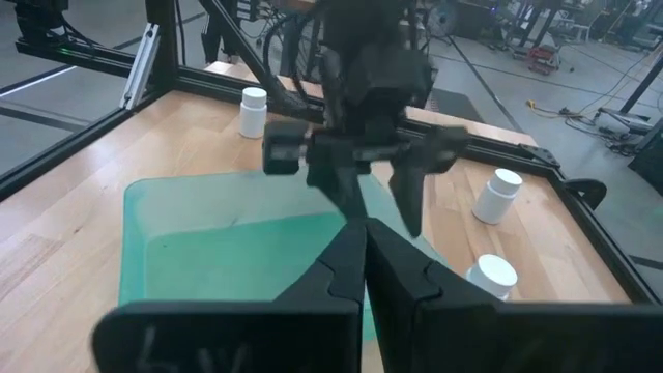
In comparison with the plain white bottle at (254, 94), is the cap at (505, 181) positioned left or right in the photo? right
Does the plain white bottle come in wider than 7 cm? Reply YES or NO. NO
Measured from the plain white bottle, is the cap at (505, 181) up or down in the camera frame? down
